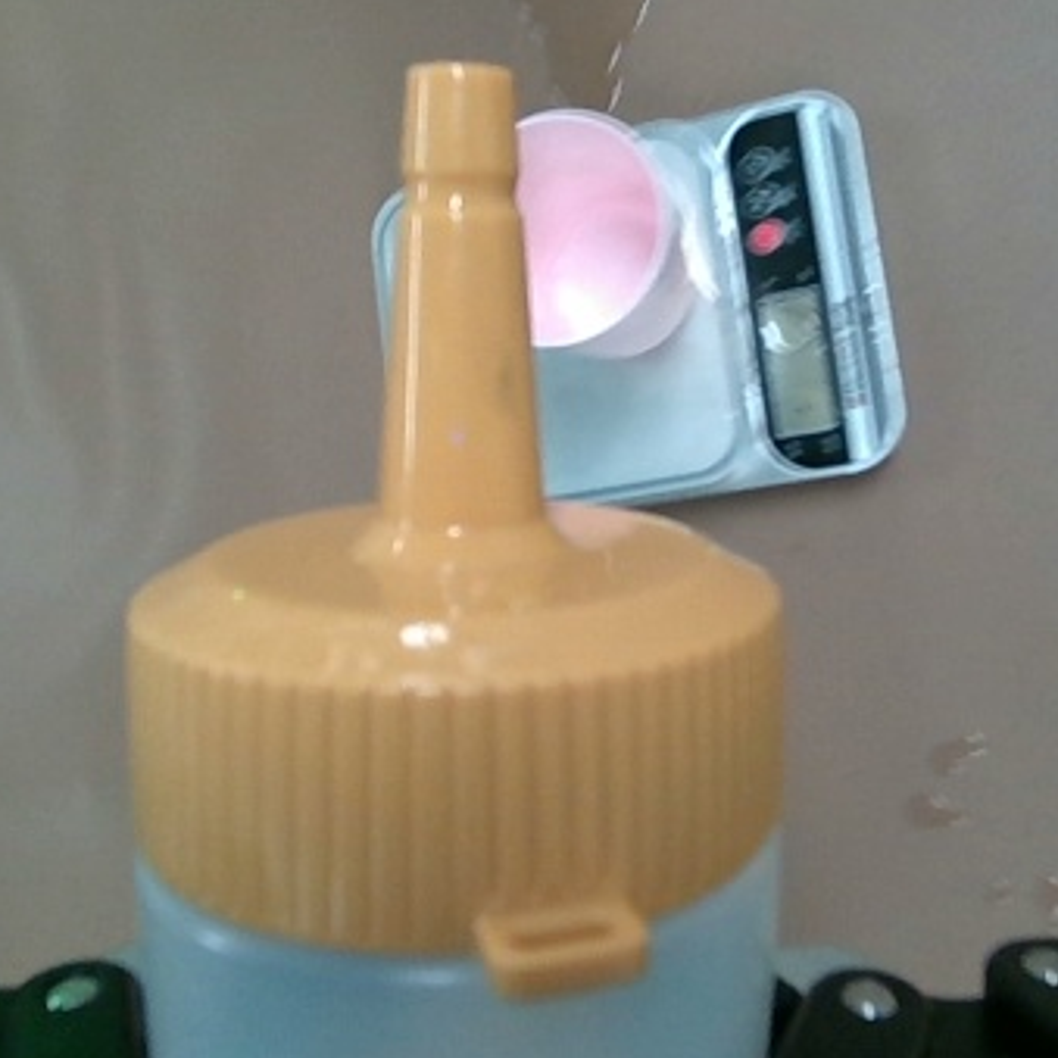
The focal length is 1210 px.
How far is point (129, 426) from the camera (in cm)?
58.1
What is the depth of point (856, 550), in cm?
46.7
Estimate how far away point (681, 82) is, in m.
0.506
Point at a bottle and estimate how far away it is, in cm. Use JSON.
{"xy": [454, 722], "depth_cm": 7.9}
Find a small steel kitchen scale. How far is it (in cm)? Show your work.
Pixel: (775, 379)
Edge pixels: (696, 118), (729, 492)
Size in the image = √((729 - 696)² + (492 - 118)²) = 375 px
True size ≈ 14.8 cm
Distance from the camera = focal length × true size / size in the image = 1210 × 14.8 / 375 = 47.8 cm
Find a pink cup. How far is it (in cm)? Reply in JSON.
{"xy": [600, 223], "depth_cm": 40.1}
